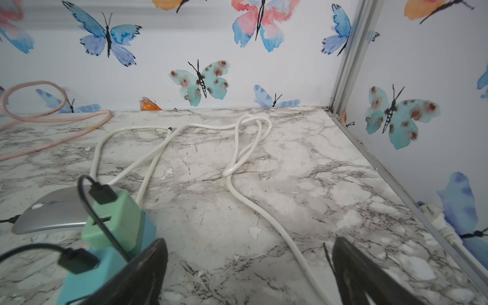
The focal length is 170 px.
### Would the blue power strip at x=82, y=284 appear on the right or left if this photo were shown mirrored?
right

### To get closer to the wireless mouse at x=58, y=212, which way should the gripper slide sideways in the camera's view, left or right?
left

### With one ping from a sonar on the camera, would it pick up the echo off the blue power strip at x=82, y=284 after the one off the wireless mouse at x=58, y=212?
no

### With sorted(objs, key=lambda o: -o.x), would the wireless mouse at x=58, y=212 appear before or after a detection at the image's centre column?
after

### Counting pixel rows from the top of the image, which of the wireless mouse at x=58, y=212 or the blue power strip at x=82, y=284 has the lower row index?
the wireless mouse

